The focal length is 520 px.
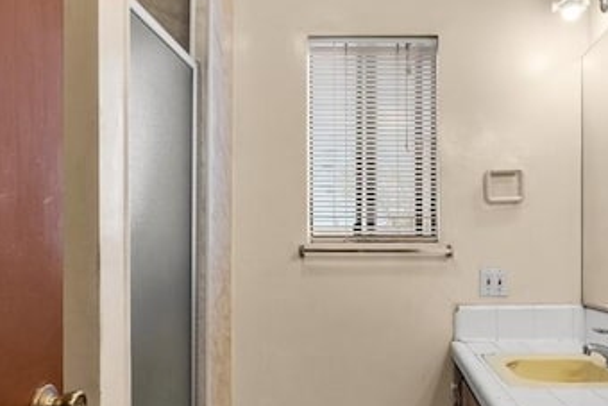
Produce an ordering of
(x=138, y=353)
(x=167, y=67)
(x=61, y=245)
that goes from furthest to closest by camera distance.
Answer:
(x=167, y=67) > (x=138, y=353) > (x=61, y=245)

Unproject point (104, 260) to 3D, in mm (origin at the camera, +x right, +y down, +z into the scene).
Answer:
(-421, 130, 1213)

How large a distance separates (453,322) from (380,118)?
93 cm

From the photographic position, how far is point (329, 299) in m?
2.23

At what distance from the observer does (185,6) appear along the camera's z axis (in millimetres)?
2216

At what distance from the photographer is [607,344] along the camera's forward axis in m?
1.83

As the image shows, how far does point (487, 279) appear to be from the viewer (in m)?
2.12

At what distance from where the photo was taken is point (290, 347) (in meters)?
2.24

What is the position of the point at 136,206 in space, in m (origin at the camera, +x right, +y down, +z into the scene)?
(-0.45, 0.02, 1.55)

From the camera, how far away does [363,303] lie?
2202mm

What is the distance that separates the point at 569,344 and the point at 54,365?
6.01 feet

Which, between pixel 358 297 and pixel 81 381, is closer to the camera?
pixel 81 381

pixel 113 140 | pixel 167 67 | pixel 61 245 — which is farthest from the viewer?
pixel 167 67

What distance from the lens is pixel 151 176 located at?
1.65m

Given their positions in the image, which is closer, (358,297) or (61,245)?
(61,245)

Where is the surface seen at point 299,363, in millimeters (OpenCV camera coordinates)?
(-11, 694, 2226)

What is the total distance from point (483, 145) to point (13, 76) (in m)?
1.76

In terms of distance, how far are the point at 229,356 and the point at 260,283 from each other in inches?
13.1

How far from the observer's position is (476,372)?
149 centimetres

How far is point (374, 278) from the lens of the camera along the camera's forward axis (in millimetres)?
2201

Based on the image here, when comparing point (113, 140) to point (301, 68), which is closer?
point (113, 140)

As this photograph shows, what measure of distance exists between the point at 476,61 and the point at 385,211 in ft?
2.46

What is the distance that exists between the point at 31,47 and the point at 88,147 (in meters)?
0.27
